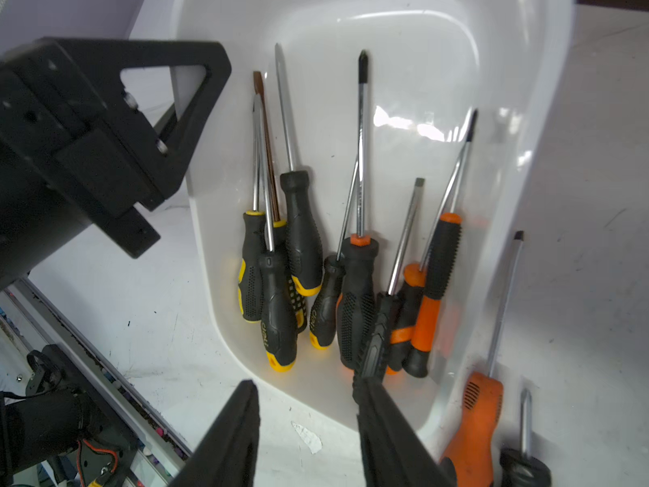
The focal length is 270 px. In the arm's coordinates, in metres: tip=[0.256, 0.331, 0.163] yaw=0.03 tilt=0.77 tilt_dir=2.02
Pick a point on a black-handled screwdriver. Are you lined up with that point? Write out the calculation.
Black-handled screwdriver: at (371, 364)
Where the gripper would land if lowered straight down: (360, 354)
Error right in the image ≈ 0.007 m
Error up in the image ≈ -0.005 m
Image right, in the arm's axes = (cos(yaw), sin(yaw)) = (cos(0.03), sin(0.03)) = (1.000, 0.030)
Image up, in the arm's axes = (-sin(yaw), cos(yaw)) = (-0.030, 1.000)
Move = error right × image right + error up × image up = 0.007 × (1.000, 0.030) + (-0.005) × (-0.030, 1.000) = (0.007, -0.005) m
New position = tip + move = (0.256, 0.331) + (0.007, -0.005) = (0.263, 0.326) m
Distance to move = √(0.007² + (-0.005)²) = 0.009 m
Lined up (within 0.02 m)? 0.009 < 0.02, so yes
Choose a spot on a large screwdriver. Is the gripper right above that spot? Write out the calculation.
Large screwdriver: at (304, 240)
Where the gripper would land if lowered straight down: (360, 354)
Error right in the image ≈ -0.035 m
Error up in the image ≈ 0.071 m
Image right, in the arm's axes = (cos(yaw), sin(yaw)) = (cos(0.03), sin(0.03)) = (1.000, 0.030)
Image up, in the arm's axes = (-sin(yaw), cos(yaw)) = (-0.030, 1.000)
Move = error right × image right + error up × image up = -0.035 × (1.000, 0.030) + 0.071 × (-0.030, 1.000) = (-0.037, 0.070) m
New position = tip + move = (0.256, 0.331) + (-0.037, 0.070) = (0.219, 0.401) m
Distance to move = √((-0.037)² + 0.070²) = 0.079 m
Lined up (within 0.02 m)? 0.079 ≥ 0.02, so no
